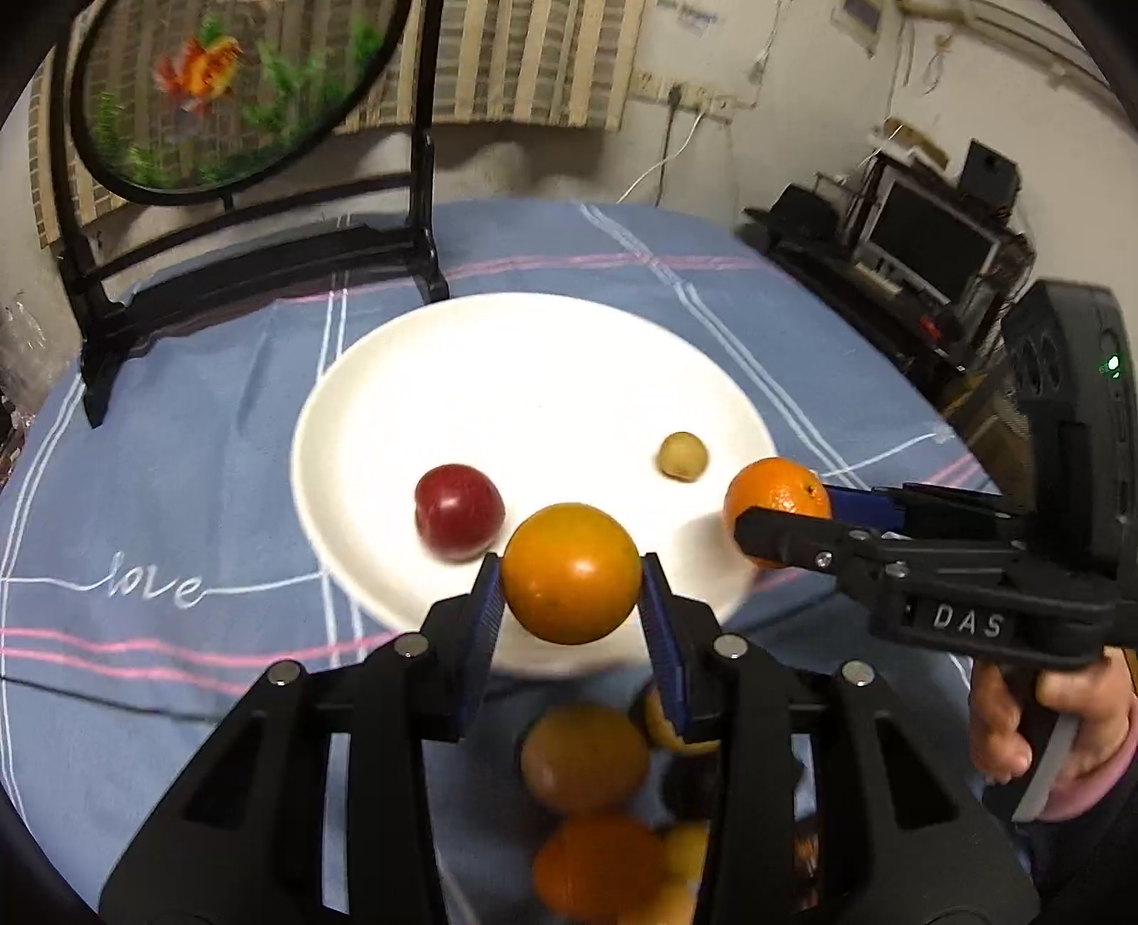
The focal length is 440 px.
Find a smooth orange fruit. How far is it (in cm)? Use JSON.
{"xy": [570, 563], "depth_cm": 10.1}
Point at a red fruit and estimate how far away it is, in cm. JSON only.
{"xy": [460, 511], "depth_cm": 16.5}
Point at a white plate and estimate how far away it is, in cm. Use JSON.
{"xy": [559, 396], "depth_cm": 27.2}
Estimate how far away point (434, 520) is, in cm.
16.4
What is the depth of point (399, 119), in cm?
66.4
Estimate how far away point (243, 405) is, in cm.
22.7
